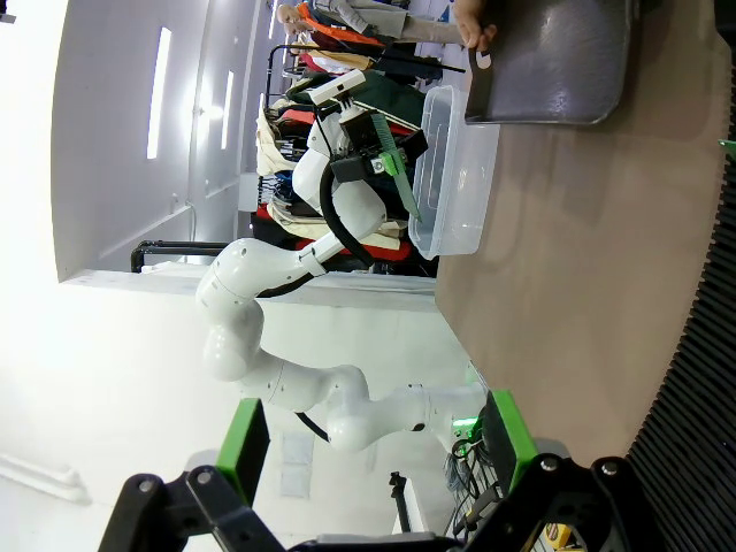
Measured in 3D, the distance from the surface at [178, 428] to the surface at [139, 223] is 5.5 ft.
Of the surface at [159, 373] and the surface at [437, 300], nearest the camera position is the surface at [437, 300].
Between the surface at [459, 326] and the surface at [437, 300], the distance is 0.6 ft.
Checking the surface at [178, 428] against the surface at [459, 326], the farther from the camera turns out to be the surface at [178, 428].
The photo places the surface at [139, 223] at a depth of 9.6 ft.
